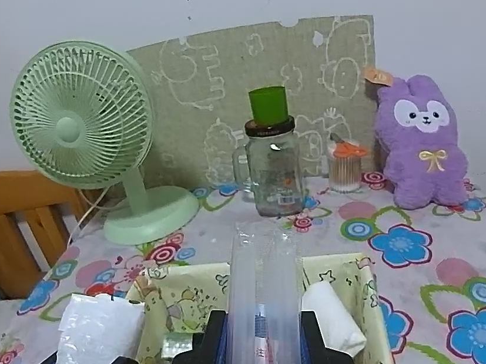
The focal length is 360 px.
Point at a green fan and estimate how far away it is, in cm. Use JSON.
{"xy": [79, 105], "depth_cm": 38.7}
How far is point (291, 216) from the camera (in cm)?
54.2
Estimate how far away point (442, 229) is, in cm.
45.2
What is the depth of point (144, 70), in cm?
57.7
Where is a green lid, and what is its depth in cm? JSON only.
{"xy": [268, 103], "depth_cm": 47.0}
